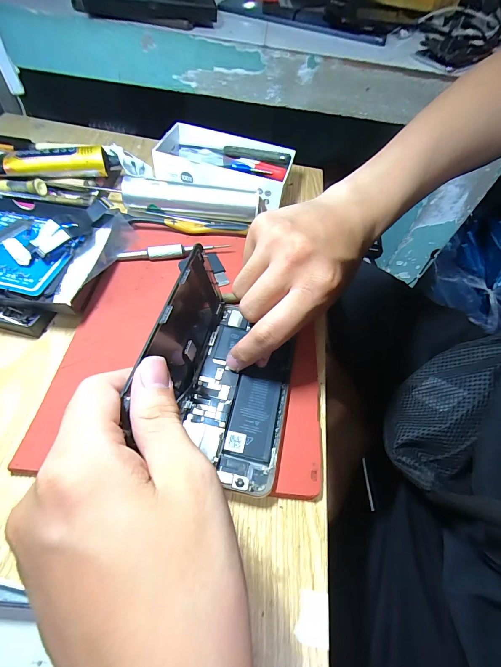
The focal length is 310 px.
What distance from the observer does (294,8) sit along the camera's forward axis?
595 millimetres

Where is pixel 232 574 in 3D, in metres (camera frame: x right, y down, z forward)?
(-0.006, 0.081, 0.106)

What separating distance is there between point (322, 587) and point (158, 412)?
146mm

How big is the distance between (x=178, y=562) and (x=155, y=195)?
33.2 centimetres

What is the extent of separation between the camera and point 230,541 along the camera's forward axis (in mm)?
113

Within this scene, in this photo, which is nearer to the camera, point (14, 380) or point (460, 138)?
point (14, 380)

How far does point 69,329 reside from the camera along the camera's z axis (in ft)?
0.857

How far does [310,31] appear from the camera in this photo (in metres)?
0.522

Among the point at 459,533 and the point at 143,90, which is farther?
the point at 143,90

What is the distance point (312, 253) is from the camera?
0.189 metres

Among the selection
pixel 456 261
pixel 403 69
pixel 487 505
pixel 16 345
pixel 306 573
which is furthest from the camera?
pixel 456 261

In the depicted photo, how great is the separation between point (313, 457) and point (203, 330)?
0.134m

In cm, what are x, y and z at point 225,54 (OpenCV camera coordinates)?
(-3.6, -41.3, 46.5)

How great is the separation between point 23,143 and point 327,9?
64.3cm

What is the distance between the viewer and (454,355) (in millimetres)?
328

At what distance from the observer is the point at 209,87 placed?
498 mm

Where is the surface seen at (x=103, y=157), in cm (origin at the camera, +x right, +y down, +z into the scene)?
(-15.7, -18.9, 33.6)

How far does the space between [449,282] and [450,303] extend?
68 mm

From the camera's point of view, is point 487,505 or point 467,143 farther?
point 467,143

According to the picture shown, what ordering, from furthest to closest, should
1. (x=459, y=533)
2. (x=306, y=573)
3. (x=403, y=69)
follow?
(x=403, y=69)
(x=459, y=533)
(x=306, y=573)

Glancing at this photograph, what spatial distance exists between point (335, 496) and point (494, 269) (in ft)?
2.755

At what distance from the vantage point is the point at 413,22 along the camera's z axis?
56.6cm

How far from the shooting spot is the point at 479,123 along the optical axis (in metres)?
0.255
